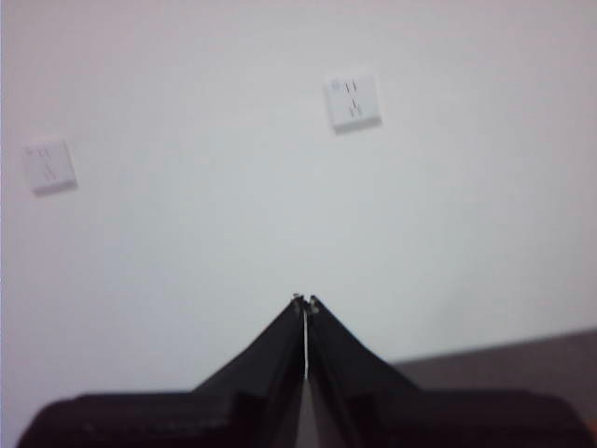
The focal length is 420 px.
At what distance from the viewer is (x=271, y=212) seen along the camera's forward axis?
2.484 ft

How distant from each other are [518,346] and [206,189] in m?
0.64

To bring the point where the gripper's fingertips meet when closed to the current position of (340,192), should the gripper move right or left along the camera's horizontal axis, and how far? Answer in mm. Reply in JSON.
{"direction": "right", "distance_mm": 62}

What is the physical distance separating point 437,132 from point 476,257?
234 mm

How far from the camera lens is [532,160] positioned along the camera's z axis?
0.74 meters

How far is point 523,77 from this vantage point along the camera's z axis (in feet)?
2.36

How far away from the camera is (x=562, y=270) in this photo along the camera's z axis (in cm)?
76.7

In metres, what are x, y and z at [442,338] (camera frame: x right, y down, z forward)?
(0.256, 0.212, 0.793)

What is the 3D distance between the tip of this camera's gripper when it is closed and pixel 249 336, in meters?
0.70

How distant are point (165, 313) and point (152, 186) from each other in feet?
0.77

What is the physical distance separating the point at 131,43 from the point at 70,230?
34.5cm

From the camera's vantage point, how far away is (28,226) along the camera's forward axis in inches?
30.13

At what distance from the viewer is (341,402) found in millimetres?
77

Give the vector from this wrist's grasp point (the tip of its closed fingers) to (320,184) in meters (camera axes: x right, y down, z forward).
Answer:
(0.026, -0.101, 0.626)

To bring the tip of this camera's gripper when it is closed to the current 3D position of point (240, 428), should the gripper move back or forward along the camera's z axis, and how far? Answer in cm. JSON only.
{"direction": "back", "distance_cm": 6.8}

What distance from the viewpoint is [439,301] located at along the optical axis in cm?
77.8

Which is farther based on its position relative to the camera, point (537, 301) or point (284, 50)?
point (537, 301)

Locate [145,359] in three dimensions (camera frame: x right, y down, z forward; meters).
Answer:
(-0.300, 0.255, 0.802)

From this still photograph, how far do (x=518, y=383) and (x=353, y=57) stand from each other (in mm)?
593

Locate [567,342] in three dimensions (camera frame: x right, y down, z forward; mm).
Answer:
(470, 211, 763)

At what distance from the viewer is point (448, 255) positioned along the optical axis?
763 mm

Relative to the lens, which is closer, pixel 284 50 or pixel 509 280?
pixel 284 50

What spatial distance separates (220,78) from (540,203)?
0.59m

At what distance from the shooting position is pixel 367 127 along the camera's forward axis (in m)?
0.73

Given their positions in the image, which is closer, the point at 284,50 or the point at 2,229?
the point at 284,50
